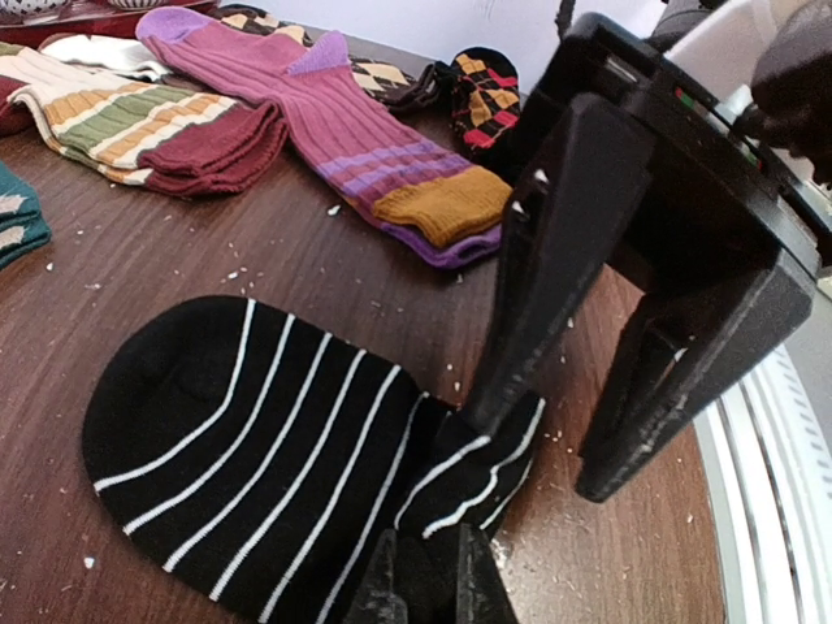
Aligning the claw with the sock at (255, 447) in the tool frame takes 46 mm to the left and 14 mm up.
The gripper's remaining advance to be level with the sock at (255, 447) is 18 mm.
